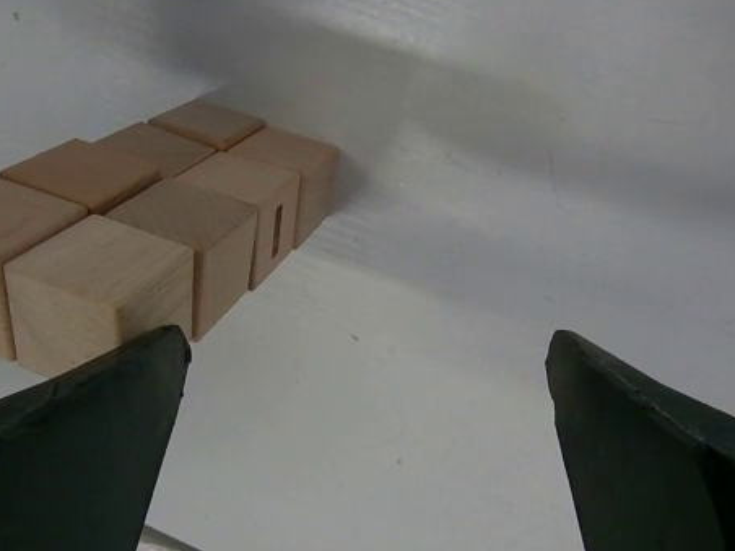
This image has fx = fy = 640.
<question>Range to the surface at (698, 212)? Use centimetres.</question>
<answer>about 20.2 centimetres</answer>
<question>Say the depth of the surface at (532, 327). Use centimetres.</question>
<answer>about 24.2 centimetres</answer>
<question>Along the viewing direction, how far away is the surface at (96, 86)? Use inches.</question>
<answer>about 9.9 inches</answer>
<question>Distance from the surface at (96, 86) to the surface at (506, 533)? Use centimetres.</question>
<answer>about 26.4 centimetres</answer>
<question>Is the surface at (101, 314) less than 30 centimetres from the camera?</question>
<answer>yes</answer>
